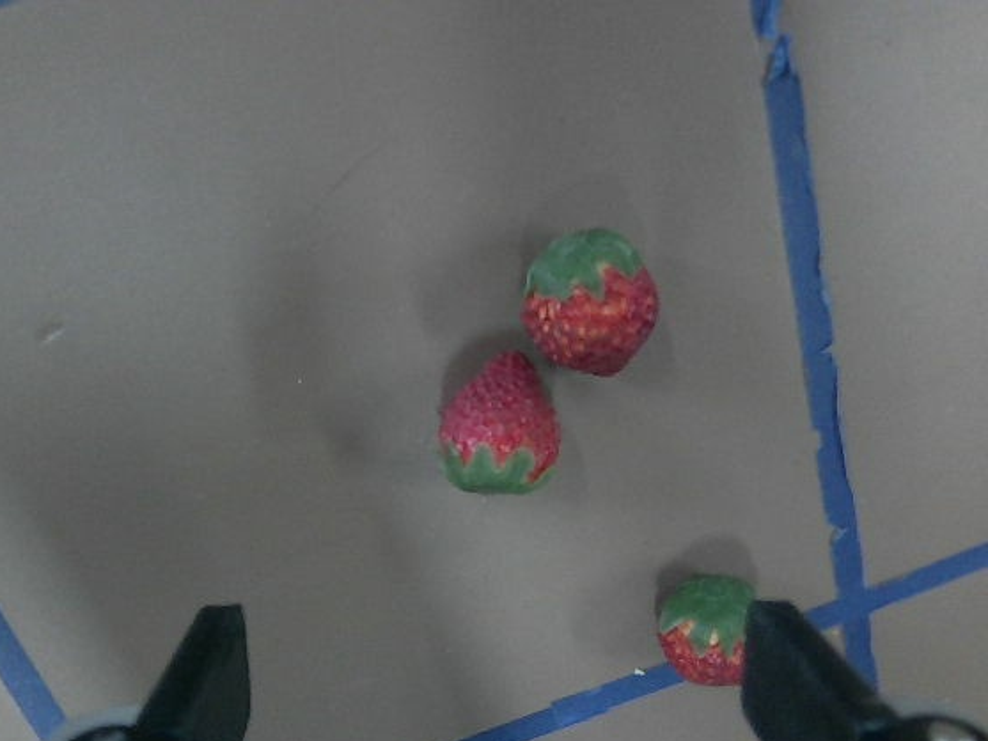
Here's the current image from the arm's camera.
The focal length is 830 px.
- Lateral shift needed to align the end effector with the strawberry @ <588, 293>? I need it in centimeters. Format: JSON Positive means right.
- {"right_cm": 2.2}
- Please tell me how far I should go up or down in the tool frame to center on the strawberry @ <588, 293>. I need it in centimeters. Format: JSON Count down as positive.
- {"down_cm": -6.1}
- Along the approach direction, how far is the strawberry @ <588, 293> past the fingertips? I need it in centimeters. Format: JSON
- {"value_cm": 4.1}
